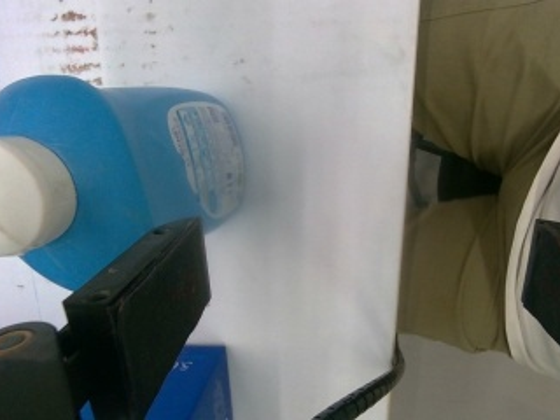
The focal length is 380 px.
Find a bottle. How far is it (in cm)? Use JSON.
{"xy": [121, 167], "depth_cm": 12.3}
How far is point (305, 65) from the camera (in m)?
0.267
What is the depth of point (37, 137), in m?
0.114
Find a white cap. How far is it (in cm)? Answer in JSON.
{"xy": [11, 196], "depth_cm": 9.4}
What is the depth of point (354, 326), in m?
0.312
